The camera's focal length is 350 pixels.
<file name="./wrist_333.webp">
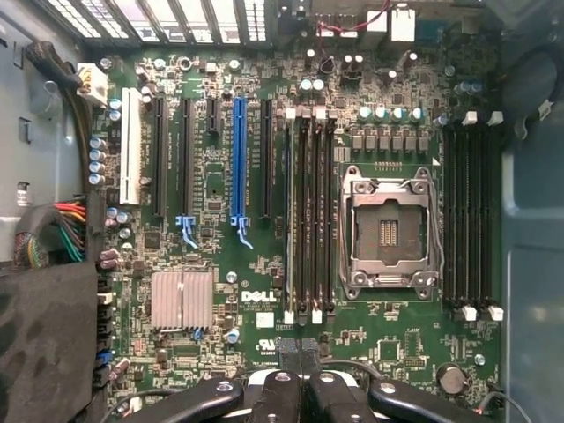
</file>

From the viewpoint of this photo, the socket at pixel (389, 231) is 0.271 meters away.
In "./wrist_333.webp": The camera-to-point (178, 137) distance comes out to 0.268 meters.
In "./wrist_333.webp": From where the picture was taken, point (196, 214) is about 0.270 meters away.
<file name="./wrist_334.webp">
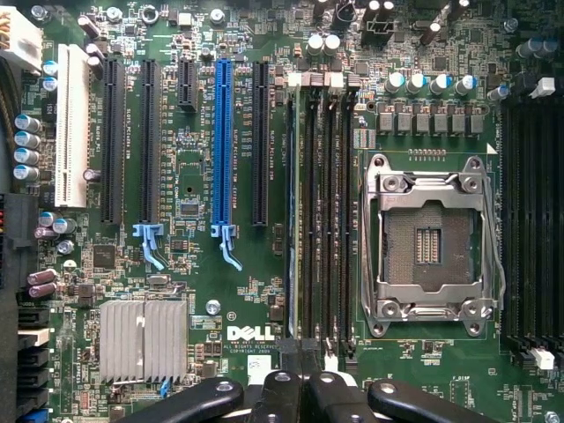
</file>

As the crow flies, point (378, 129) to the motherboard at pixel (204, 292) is 0.136 meters.
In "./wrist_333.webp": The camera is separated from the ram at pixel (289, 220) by 0.268 meters.
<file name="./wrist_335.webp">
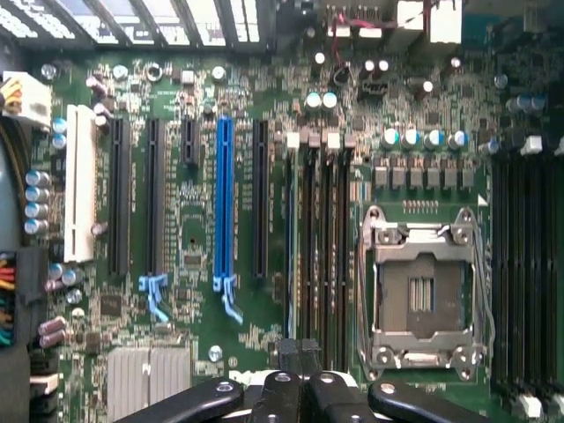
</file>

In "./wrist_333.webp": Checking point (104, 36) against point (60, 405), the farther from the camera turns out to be point (104, 36).
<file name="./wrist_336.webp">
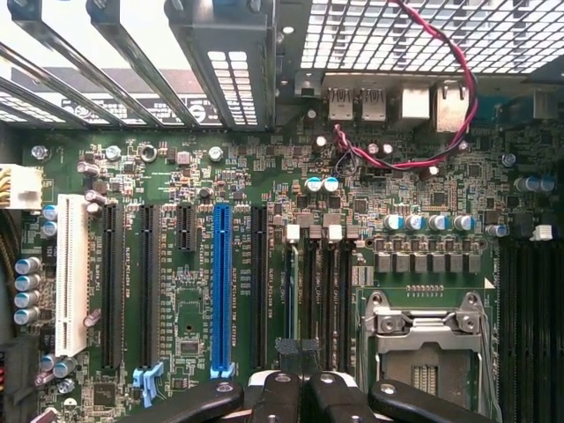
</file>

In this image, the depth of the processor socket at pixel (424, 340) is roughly 0.193 meters.
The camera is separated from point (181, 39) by 0.097 meters.
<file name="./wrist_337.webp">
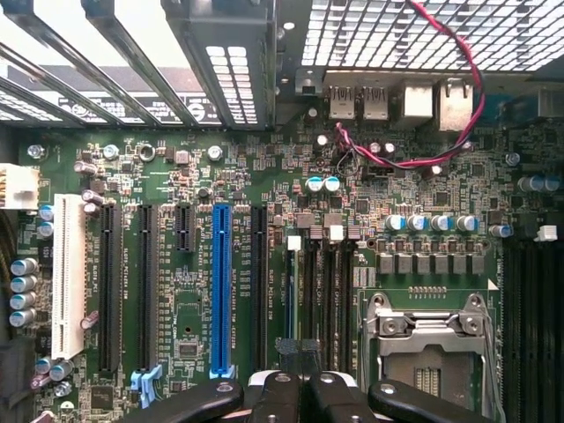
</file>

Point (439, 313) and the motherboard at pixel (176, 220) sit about 0.156 meters from each other.
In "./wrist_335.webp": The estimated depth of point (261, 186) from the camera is 0.202 meters.
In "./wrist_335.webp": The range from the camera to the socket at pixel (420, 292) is 0.206 meters.
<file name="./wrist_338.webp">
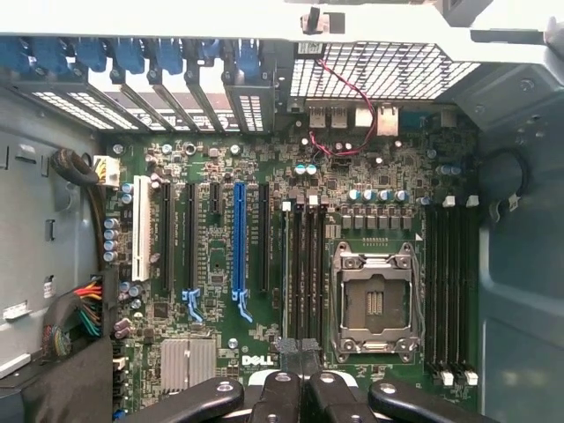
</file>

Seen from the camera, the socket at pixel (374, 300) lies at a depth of 0.299 meters.
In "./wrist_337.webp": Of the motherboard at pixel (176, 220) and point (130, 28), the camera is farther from the motherboard at pixel (176, 220).
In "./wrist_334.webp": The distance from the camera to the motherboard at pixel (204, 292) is 0.196 meters.
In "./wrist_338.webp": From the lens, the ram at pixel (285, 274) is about 0.295 meters away.
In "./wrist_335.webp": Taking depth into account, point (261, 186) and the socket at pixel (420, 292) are 0.114 meters apart.
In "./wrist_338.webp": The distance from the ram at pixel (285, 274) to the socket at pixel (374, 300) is 0.080 meters.
